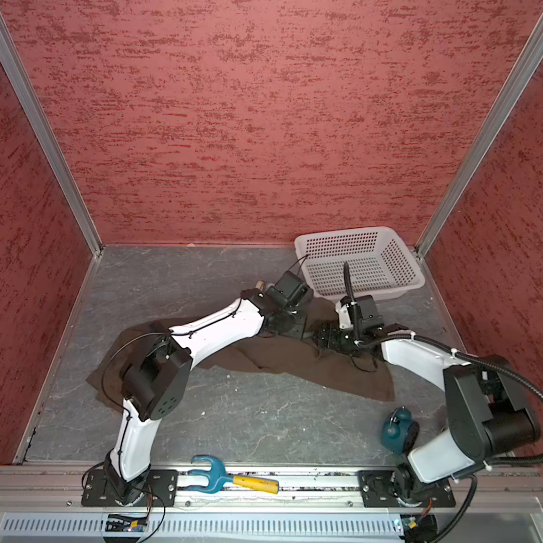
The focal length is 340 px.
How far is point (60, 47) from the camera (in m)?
0.785
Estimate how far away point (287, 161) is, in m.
1.000
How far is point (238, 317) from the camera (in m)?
0.605
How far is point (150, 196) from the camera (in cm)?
110.4
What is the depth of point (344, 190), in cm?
107.7
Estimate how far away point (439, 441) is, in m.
0.574
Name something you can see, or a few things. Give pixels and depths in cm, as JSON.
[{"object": "blue yellow garden fork", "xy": [217, 471], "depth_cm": 76.5}, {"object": "white slotted cable duct", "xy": [278, 525], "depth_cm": 71.5}, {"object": "teal small bottle", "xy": [394, 433], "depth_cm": 75.9}]
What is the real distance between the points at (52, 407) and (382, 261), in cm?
108.9
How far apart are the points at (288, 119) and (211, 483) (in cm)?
90.5
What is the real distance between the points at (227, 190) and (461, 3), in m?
0.698
